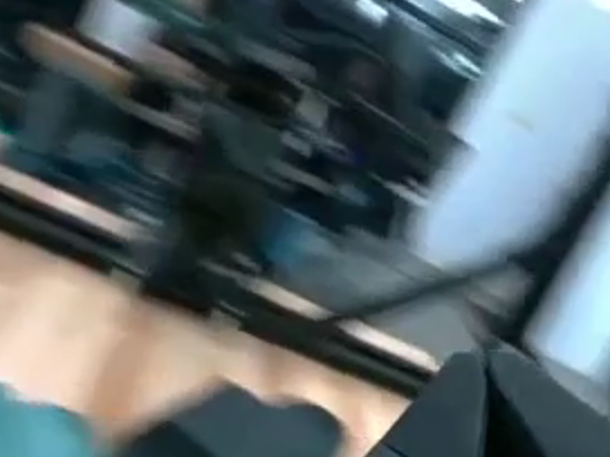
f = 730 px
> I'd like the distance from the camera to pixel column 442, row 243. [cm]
about 420.6 centimetres
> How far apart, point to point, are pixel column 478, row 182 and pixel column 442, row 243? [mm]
about 410 millimetres
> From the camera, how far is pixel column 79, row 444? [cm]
about 42.2 centimetres
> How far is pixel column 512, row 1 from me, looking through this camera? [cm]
about 401.1 centimetres
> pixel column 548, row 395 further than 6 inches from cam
no
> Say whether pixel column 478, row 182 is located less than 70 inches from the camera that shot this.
no
